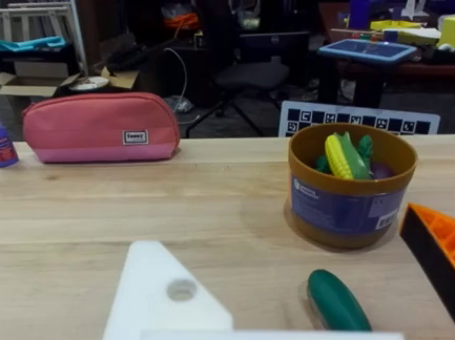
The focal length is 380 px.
### need width of the bucket
Measure in cm.
11.9 cm

### Compute the depth of the bucket in camera coordinates. Measure in cm.
39.3 cm

